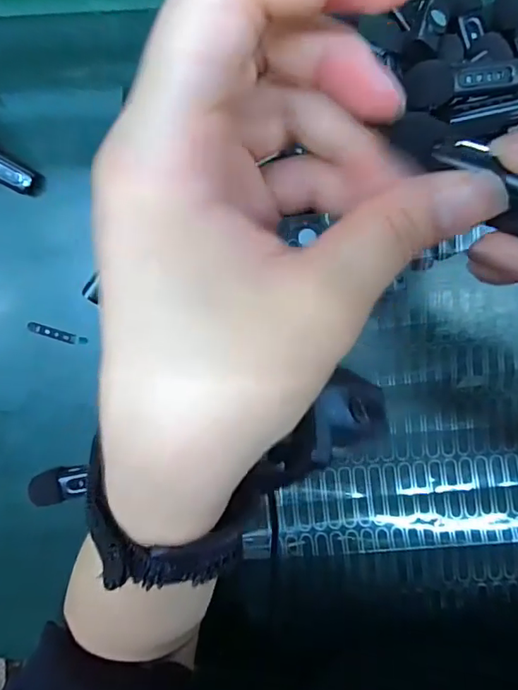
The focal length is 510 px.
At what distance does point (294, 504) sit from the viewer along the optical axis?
0.315 meters

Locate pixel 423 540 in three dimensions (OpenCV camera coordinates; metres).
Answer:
(0.096, 0.113, 0.311)

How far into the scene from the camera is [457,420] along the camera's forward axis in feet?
1.012

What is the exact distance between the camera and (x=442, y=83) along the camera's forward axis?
220mm

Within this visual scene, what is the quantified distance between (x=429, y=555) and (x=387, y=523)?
29mm

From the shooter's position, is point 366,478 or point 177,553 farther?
point 366,478

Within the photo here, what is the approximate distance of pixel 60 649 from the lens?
9.70 inches

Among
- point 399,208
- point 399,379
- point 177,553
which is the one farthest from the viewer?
point 399,379

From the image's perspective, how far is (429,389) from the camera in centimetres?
30.1

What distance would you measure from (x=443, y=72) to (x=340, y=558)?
0.872 feet

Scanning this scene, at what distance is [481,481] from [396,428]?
5.9 centimetres

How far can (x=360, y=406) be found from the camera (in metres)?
0.166

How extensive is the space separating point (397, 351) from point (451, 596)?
14.7 cm

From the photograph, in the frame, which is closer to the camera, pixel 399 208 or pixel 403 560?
pixel 399 208

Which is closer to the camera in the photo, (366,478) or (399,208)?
(399,208)

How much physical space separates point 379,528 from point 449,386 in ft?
0.309

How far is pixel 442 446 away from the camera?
1.023ft

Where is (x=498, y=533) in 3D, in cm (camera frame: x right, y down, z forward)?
(14.0, 10.9, 31.0)

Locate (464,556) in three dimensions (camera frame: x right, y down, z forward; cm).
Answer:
(12.0, 12.2, 31.1)

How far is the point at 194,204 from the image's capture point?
0.092 metres

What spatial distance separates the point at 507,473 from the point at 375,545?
0.089 meters

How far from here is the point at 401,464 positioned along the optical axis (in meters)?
0.314

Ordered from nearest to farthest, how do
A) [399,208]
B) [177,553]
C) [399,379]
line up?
[399,208], [177,553], [399,379]
